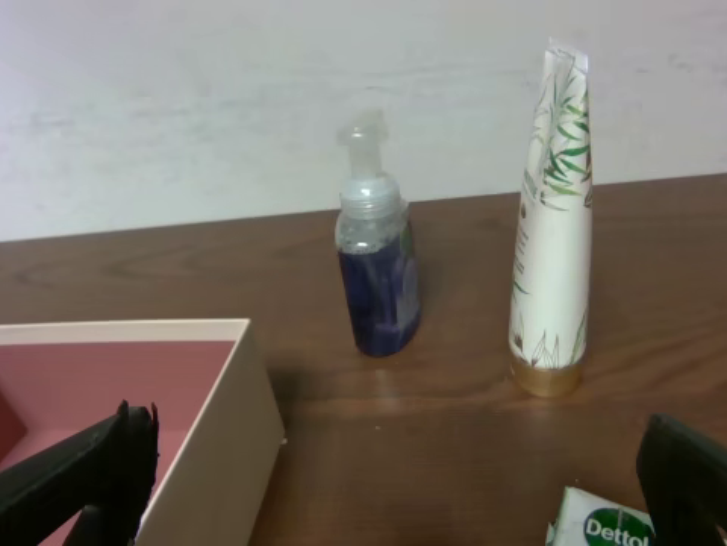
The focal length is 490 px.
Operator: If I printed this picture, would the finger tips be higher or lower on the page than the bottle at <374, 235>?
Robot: lower
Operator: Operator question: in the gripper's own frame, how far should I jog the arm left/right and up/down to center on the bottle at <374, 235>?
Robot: left by 0.6 inches / down by 1.7 inches
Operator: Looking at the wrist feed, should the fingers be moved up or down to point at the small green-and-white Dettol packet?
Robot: down
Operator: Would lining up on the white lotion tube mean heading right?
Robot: yes
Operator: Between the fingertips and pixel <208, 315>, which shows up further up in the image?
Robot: pixel <208, 315>
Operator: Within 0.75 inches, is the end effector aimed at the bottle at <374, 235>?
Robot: no
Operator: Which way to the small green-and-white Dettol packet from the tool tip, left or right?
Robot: right
